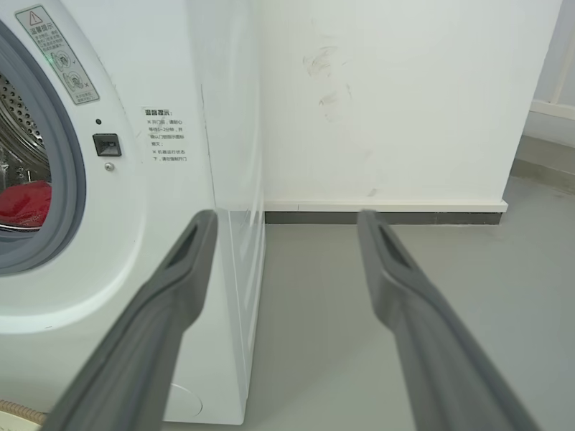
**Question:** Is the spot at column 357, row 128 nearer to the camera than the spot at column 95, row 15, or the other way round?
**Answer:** The spot at column 95, row 15

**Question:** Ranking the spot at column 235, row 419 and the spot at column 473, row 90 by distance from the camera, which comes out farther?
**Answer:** The spot at column 473, row 90

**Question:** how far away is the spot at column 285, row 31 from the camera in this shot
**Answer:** 80.3 centimetres

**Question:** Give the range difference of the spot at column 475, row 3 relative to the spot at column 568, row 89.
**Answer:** -50.8 centimetres

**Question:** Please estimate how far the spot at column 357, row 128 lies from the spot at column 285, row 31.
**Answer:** 29.6 centimetres

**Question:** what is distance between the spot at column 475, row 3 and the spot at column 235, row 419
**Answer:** 95.3 centimetres

